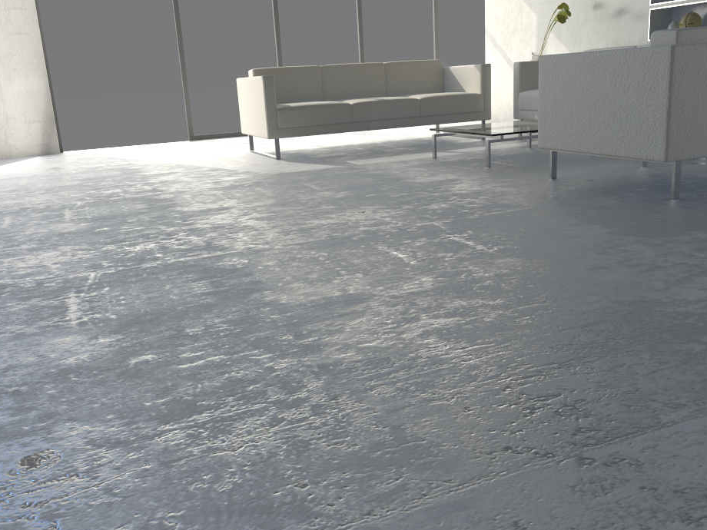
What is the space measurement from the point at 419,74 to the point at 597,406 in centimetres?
508

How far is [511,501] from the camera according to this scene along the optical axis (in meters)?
0.88

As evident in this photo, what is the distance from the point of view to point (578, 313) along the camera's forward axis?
60.1 inches

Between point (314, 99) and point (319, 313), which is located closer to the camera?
point (319, 313)

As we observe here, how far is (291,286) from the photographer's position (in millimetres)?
1863

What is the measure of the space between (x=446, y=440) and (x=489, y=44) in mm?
6578

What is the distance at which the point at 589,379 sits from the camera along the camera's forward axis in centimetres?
121

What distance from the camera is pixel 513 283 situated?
5.82 ft

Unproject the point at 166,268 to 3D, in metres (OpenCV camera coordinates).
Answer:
(-0.58, 0.01, 2.12)

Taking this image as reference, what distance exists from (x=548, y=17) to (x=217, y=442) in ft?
19.5

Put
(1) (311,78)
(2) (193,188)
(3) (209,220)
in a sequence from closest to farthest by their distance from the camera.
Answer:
(3) (209,220)
(2) (193,188)
(1) (311,78)

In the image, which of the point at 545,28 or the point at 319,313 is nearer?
the point at 319,313

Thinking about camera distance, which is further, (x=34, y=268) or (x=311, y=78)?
(x=311, y=78)

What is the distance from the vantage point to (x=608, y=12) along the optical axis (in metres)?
5.43

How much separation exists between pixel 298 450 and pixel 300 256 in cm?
118

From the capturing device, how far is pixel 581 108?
3008 mm

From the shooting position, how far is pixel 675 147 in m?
2.62

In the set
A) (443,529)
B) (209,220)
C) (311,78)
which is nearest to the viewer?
(443,529)

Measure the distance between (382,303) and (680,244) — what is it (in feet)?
3.28

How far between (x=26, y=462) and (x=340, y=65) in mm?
4909

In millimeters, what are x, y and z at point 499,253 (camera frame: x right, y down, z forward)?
(441, -34, 2062)

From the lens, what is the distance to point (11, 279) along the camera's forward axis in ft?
6.88

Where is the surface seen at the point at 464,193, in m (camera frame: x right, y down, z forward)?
(0.51, -0.33, 3.11)
